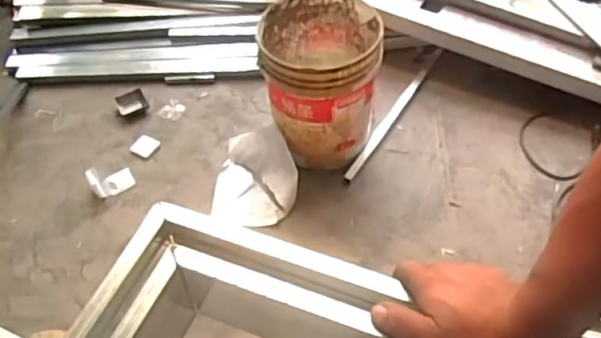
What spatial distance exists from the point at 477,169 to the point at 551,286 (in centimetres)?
125.2

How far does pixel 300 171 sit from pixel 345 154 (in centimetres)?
15.9

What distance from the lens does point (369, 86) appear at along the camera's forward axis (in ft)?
4.895

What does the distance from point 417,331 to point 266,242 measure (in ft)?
0.551

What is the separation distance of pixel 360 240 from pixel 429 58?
70.1 centimetres

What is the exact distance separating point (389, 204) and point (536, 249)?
376 millimetres

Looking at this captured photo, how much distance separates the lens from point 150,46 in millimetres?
2040

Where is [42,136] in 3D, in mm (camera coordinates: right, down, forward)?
(-799, -101, 1839)

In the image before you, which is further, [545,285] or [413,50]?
[413,50]

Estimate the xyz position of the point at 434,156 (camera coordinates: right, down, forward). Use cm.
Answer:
(37.7, -3.5, 166.4)

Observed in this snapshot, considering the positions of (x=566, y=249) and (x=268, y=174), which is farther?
(x=268, y=174)

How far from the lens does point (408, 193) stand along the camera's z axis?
1587 mm

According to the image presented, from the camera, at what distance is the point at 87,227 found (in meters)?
1.597

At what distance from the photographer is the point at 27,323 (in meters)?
1.467

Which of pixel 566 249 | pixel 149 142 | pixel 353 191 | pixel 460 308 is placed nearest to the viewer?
pixel 566 249

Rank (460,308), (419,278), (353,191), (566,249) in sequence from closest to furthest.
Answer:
1. (566,249)
2. (460,308)
3. (419,278)
4. (353,191)

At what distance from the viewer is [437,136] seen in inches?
67.57

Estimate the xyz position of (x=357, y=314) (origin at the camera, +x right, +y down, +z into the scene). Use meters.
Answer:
(0.050, 0.126, 0.514)

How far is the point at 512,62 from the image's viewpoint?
5.725ft

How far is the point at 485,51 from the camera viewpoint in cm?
177.5

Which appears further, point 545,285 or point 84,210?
point 84,210

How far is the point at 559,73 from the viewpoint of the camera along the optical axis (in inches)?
66.84

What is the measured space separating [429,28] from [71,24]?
1246mm
